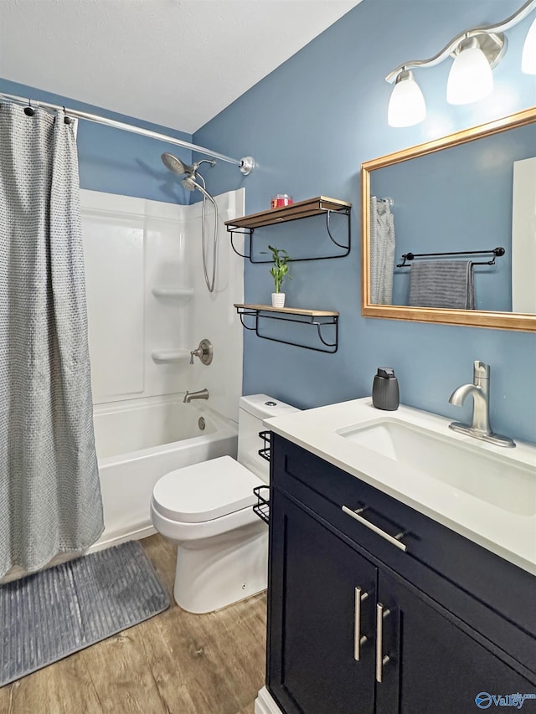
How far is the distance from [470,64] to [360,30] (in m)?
0.63

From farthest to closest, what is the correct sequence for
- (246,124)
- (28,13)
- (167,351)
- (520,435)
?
(167,351) > (246,124) > (28,13) > (520,435)

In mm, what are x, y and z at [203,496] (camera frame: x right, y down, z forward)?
(-262, 564, 1566)

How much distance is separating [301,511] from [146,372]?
6.34 feet

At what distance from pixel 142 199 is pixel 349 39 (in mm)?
1584

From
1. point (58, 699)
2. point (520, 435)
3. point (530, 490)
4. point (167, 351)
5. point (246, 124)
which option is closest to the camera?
point (530, 490)

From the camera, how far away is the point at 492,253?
3.57 feet

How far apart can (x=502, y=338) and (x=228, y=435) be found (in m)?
1.51

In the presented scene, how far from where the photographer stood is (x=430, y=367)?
1278 millimetres

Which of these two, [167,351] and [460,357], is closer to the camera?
[460,357]

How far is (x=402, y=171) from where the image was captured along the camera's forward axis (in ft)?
4.25

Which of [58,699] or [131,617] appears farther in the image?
[131,617]

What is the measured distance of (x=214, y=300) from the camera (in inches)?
98.2

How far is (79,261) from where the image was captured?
1.70m

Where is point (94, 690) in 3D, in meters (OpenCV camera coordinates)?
(-0.58, 1.11, 1.29)

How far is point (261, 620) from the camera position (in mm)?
1595

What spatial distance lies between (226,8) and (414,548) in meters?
1.94

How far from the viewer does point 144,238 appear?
103 inches

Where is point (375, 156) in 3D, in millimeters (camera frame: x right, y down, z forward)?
(391, -727, 1410)

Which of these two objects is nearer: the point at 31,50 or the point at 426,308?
the point at 426,308

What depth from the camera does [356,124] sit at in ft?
4.86

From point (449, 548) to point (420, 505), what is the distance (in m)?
0.08

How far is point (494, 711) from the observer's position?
63 centimetres
